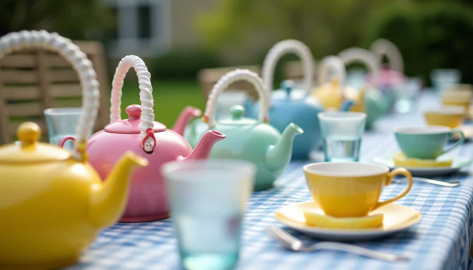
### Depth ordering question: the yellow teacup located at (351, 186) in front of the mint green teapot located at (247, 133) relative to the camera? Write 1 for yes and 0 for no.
1

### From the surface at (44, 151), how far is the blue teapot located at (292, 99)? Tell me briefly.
66.3 cm or so.

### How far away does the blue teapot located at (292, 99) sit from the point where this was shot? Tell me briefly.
The camera is 143.0 cm from the blue teapot located at (292, 99).

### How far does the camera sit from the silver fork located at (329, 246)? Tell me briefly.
86.2 cm.

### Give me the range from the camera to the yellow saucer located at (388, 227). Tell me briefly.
Close to 89.6 cm.

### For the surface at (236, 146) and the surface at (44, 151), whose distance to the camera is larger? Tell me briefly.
I'd go with the surface at (236, 146).

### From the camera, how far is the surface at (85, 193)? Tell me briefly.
That's 83.4 cm.

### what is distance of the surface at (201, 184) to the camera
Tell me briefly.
Estimated at 77.3 cm.

